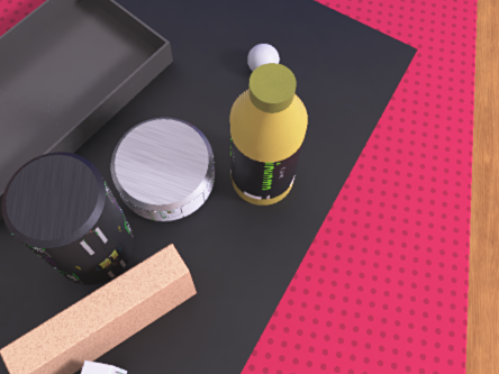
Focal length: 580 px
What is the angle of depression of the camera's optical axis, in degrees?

around 69 deg

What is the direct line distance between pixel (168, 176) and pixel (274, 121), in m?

around 0.129 m

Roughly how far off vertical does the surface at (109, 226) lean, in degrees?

around 0 deg

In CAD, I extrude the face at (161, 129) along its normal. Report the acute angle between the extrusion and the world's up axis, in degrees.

around 0 deg

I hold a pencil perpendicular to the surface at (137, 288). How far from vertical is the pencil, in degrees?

around 0 deg

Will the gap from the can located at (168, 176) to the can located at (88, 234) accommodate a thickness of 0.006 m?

yep

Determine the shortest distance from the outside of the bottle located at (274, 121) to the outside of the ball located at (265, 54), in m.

around 0.069 m

